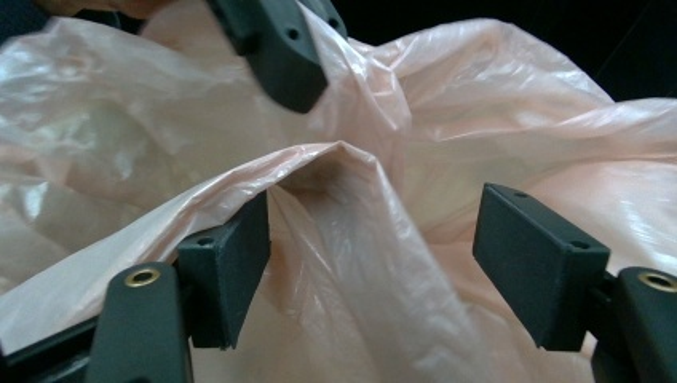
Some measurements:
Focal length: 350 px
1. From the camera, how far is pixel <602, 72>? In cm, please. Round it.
Roughly 119 cm from the viewpoint.
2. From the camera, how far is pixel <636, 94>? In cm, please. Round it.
Roughly 115 cm from the viewpoint.
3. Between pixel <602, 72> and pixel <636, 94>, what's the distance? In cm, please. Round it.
That's roughly 13 cm.
